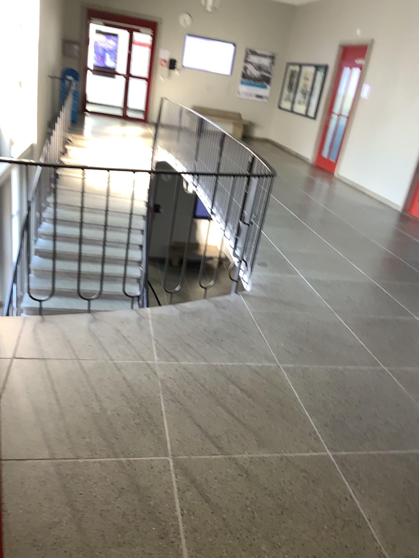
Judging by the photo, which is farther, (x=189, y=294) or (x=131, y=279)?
(x=189, y=294)

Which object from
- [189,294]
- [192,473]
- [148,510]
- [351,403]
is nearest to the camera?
[148,510]

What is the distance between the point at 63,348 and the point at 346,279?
104 inches

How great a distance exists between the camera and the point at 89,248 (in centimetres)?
278

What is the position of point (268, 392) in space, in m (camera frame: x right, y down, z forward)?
(0.31, 0.61, 2.46)

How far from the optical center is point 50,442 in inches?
74.8

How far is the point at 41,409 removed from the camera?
2.06 metres

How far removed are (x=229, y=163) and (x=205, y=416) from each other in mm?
3130

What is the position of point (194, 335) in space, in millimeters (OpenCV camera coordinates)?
(-99, 358, 2859)

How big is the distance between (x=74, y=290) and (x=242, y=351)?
1.08 metres

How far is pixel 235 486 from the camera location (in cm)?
185

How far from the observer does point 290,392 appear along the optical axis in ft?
8.16

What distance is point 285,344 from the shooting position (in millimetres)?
2945

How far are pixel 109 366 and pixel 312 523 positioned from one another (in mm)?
1225

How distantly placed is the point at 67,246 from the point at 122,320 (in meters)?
0.55

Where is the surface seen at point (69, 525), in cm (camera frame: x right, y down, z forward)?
(-48, 84, 159)

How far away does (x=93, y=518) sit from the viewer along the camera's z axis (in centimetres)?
162

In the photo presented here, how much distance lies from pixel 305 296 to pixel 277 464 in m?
1.87

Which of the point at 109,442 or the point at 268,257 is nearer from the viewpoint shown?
the point at 109,442

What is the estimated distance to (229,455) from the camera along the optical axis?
2.00m

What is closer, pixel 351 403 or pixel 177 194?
pixel 351 403

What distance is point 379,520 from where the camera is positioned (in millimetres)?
1810

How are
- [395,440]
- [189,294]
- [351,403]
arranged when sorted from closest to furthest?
[395,440] → [351,403] → [189,294]
